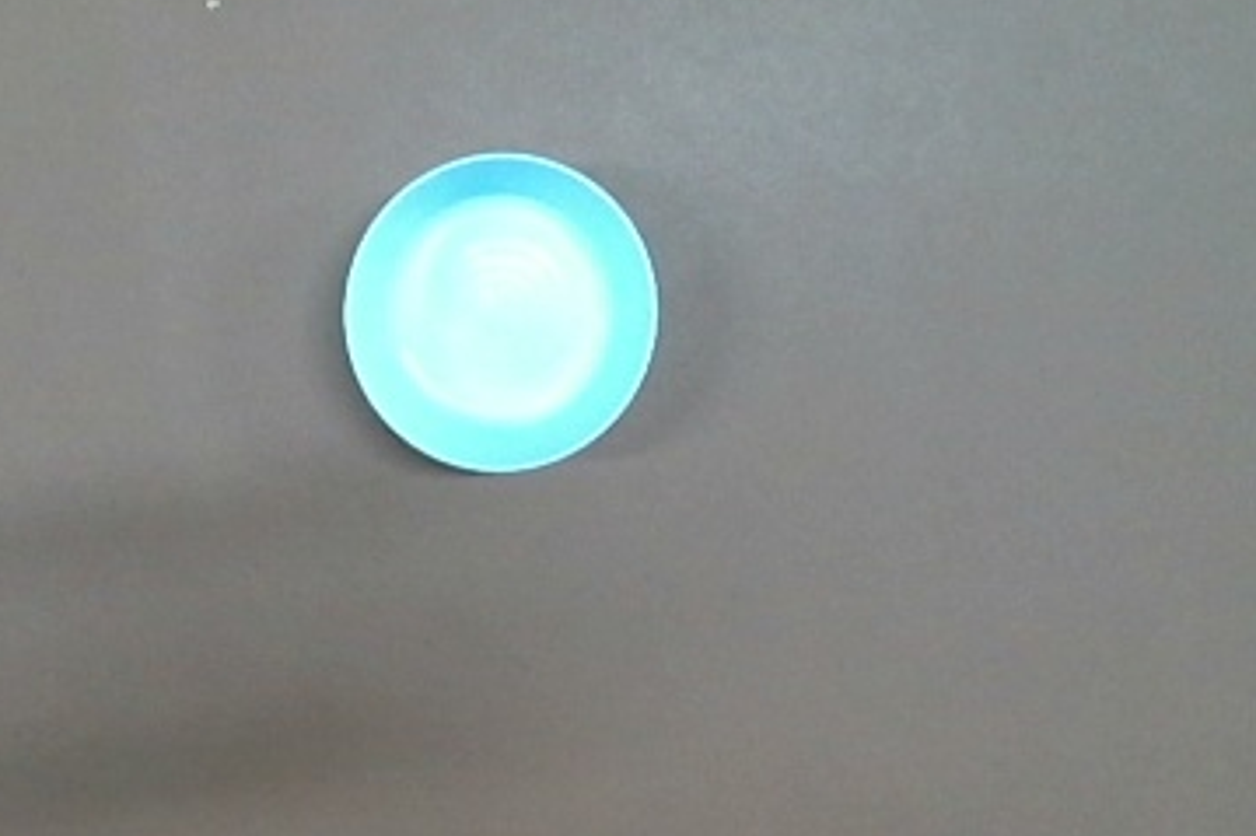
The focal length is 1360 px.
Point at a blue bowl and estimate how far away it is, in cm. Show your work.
Position in the image: (498, 285)
Edge pixels: (500, 155), (500, 470)
Size in the image = 470 - 155 = 315 px
Real size ~ 12.2 cm
Distance = focal length * real size / size in the image = 1360 * 12.2 / 315 = 52.7 cm
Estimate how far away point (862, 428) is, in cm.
56.8
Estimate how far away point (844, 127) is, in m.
0.54
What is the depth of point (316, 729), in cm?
61.0
